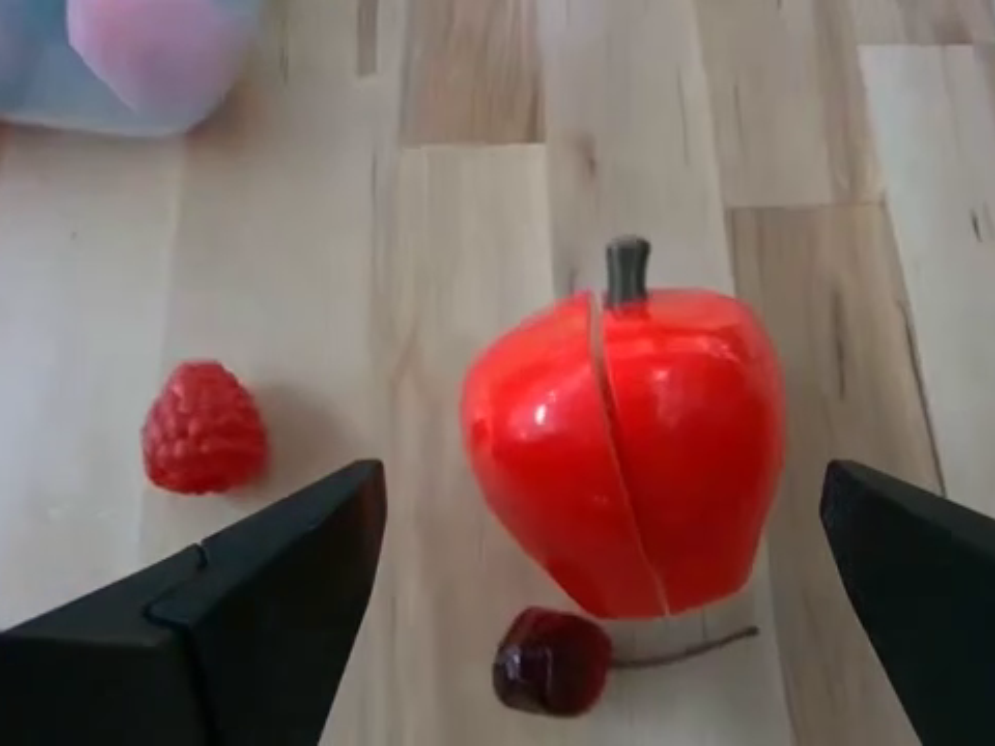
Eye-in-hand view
fingertips → the small red raspberry	8 cm
fingertip distance (the red toy apple)	1 cm
the dark cherry separation from fingertips	4 cm
